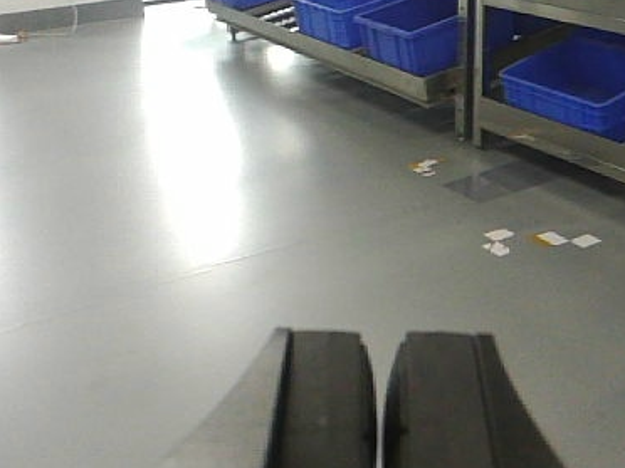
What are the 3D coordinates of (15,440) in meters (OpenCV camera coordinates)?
(-0.524, 0.366, 1.529)

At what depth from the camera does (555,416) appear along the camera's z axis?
1.47 m

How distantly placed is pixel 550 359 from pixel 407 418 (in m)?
1.61

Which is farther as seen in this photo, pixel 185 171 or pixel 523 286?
pixel 185 171

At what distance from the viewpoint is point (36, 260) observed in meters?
2.15

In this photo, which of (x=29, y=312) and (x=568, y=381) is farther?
(x=29, y=312)

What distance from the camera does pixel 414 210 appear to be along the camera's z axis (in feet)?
7.45

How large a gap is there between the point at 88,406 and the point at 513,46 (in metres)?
1.81

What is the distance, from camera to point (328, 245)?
2.12 meters

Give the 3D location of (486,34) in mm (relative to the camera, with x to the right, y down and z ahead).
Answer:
(537, -618, 2532)

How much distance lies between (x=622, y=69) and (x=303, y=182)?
101.8 centimetres

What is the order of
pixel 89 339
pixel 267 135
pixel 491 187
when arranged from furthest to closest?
1. pixel 267 135
2. pixel 491 187
3. pixel 89 339

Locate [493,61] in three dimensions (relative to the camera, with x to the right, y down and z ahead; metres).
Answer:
(0.593, -0.569, 2.695)

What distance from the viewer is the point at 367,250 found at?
6.832ft

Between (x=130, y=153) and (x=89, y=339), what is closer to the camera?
(x=89, y=339)

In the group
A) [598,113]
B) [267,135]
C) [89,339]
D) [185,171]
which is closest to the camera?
[89,339]

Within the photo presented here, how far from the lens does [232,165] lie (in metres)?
2.66

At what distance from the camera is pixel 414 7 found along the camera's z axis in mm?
2975

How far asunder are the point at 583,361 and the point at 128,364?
2.960ft

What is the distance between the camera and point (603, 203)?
88.17 inches

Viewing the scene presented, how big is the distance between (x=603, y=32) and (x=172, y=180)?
140.4 cm

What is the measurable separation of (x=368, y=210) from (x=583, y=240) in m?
0.58

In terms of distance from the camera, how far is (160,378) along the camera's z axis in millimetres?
1664
